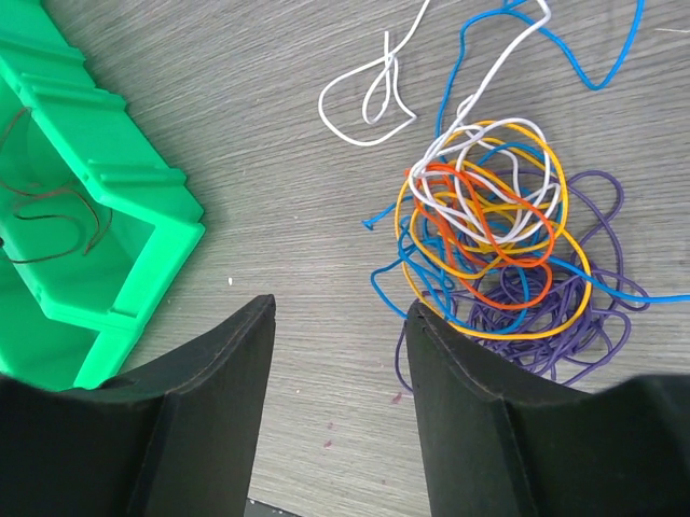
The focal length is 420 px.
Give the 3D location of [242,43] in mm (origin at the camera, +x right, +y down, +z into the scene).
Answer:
(-69, -142, 277)

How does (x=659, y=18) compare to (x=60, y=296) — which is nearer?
(x=659, y=18)

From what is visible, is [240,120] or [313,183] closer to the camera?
[313,183]

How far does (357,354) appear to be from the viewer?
27.4cm

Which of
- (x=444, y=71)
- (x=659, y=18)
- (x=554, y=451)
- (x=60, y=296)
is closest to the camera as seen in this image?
(x=554, y=451)

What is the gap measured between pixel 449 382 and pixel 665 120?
0.544 feet

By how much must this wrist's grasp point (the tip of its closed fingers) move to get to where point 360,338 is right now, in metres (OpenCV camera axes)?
(0.012, 0.034, 0.121)

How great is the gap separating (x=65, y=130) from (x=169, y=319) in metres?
0.169

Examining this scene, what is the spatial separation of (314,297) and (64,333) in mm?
254

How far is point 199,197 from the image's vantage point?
322 mm

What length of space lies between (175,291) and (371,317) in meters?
0.185

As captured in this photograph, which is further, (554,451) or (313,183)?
(313,183)

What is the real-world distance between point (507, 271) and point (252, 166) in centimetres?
18.0

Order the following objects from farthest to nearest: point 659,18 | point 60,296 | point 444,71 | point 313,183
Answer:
point 60,296
point 313,183
point 444,71
point 659,18

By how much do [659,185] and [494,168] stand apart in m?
0.070

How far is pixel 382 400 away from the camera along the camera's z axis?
27.1cm

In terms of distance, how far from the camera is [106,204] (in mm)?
259

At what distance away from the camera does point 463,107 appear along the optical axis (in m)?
0.213

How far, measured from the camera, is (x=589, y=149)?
0.191 metres

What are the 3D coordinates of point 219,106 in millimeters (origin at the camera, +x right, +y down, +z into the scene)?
(-90, -107, 296)

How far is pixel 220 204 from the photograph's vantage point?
12.30 inches

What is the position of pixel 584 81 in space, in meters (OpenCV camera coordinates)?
(0.105, -0.078, 0.184)

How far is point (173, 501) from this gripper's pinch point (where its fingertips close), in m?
0.086

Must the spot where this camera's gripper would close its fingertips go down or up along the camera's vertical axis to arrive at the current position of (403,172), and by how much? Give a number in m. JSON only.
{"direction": "up", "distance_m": 0.066}

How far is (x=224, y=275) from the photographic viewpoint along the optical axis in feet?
1.060

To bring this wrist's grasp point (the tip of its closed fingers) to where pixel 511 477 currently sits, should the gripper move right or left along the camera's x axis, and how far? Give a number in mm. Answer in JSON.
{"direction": "right", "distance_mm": 27}

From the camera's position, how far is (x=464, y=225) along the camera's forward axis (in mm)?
186
